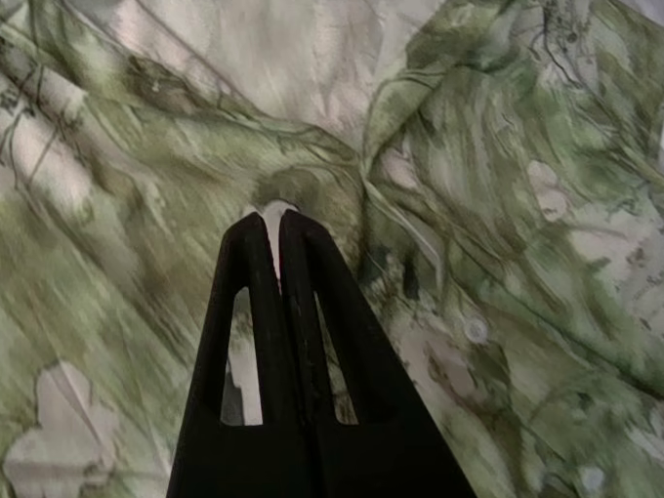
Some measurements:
Comparing how far the spot at (7, 92) and the spot at (655, 113) are from the camera, the farther is the spot at (655, 113).
The distance from the camera to the spot at (459, 78) is 38.4 cm.
Of the spot at (590, 48) and the spot at (446, 415), the more distant from the viewpoint is the spot at (590, 48).
Seen from the camera, the spot at (42, 248) lies at a depth of 21.7 cm.
A string stretched from the spot at (590, 48) to the spot at (42, 248) would measure 41.5 cm.
Seen from the camera, the spot at (156, 442) lies at a depth of 22.6 cm.
